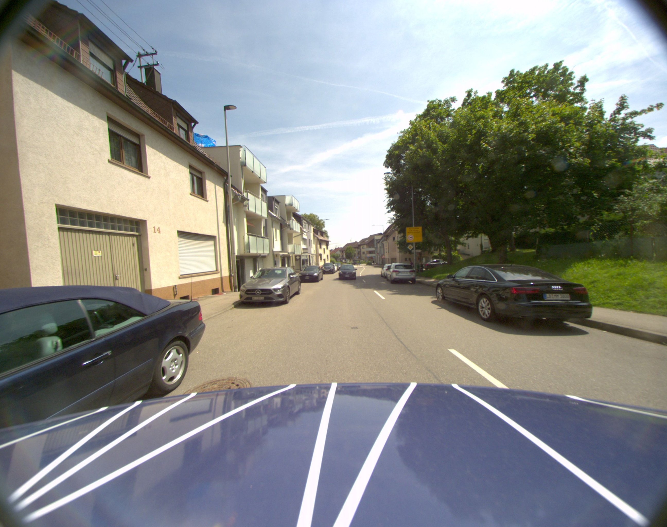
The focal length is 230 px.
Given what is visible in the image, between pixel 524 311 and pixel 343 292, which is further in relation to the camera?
pixel 343 292

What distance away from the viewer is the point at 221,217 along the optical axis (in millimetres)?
12932

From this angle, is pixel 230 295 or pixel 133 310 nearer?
pixel 133 310

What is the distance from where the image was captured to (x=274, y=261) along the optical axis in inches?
849

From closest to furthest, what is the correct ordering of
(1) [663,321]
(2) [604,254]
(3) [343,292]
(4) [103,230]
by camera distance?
1. (1) [663,321]
2. (4) [103,230]
3. (2) [604,254]
4. (3) [343,292]

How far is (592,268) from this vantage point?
9.11 metres

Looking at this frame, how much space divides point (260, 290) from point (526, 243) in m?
30.2

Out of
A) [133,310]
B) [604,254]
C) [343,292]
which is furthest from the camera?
[343,292]

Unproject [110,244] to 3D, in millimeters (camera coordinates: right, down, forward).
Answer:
(-6614, -629, 6894)

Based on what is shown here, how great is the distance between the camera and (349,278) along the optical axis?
23.0 m

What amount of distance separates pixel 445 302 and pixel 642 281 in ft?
17.7

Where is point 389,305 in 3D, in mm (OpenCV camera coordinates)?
(2239, 1598, 9599)

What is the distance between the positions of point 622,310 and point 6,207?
1451 centimetres

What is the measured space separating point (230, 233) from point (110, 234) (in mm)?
5756

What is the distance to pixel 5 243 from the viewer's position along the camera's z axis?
15.7 feet

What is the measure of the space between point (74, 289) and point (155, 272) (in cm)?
230

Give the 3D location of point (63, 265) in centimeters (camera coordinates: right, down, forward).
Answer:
(-665, -1, 574)

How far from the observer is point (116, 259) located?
707cm

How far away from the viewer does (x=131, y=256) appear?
7562mm

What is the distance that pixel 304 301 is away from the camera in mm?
10501

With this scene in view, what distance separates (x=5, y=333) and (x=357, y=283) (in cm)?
1850

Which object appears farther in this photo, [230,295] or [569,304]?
[230,295]

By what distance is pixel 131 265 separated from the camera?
24.8 feet
